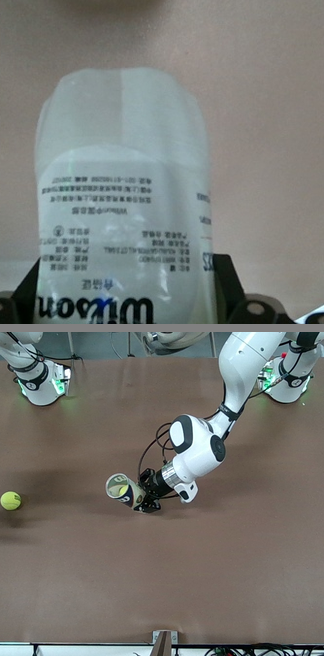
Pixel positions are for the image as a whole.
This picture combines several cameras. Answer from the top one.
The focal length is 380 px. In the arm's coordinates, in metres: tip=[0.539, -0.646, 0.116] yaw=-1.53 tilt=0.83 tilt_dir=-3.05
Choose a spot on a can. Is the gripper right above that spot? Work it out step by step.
Can: at (122, 225)
Where the gripper would land: (130, 79)
Error right in the image ≈ -0.001 m
Error up in the image ≈ 0.054 m (measured in the arm's xy plane; from this camera angle, the point appears below the landing spot)
Image right, in the arm's axes = (cos(yaw), sin(yaw)) = (cos(-1.53), sin(-1.53)) = (0.041, -0.999)
Image up, in the arm's axes = (-sin(yaw), cos(yaw)) = (0.999, 0.041)
Move = error right × image right + error up × image up = -0.001 × (0.041, -0.999) + 0.054 × (0.999, 0.041) = (0.054, 0.003) m
Target = tip + move = (0.539, -0.646) + (0.054, 0.003) = (0.593, -0.643) m
Length of the move = √(0.054² + 0.003²) = 0.054 m
Lined up (within 0.02 m)? 0.054 ≥ 0.02, so no
